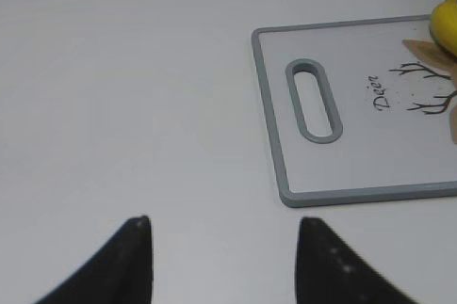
Relative to my fingers, the board @ (288, 135) is on my right.
Only counting the approach direction, the board @ (288, 135) is forward of the fingertip plane by 11.5 in.
